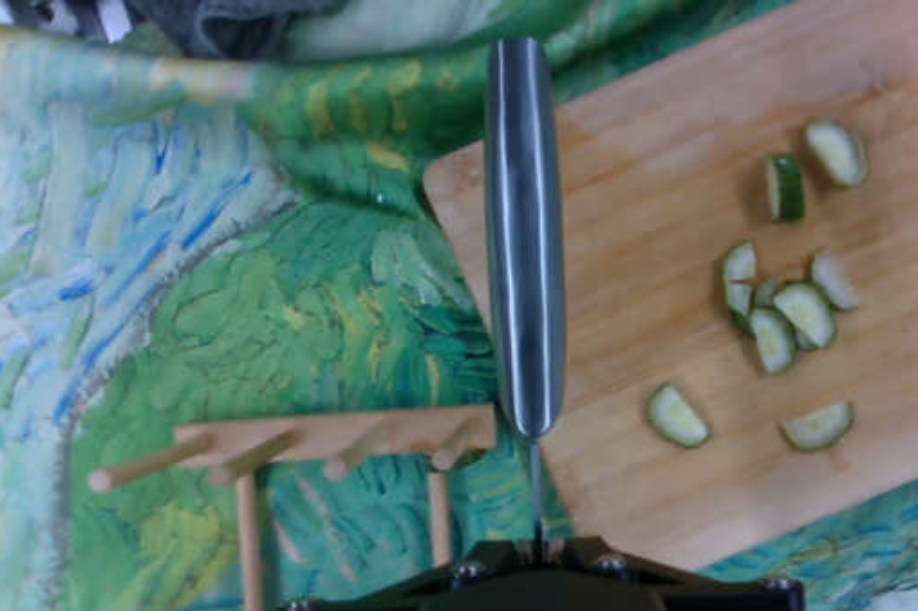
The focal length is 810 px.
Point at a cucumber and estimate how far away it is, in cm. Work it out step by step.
Location: (815, 431)
Edges: (789, 441), (852, 417)
Size in pixels = √((852 − 789)² + (441 − 417)²) = 67 px
True size ≈ 3.3 cm
Depth = focal length × true size ÷ size in pixels = 810 × 3.3 ÷ 67 = 39.9 cm
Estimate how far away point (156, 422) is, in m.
0.418
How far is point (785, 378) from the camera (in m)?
0.403
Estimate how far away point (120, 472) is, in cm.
32.6
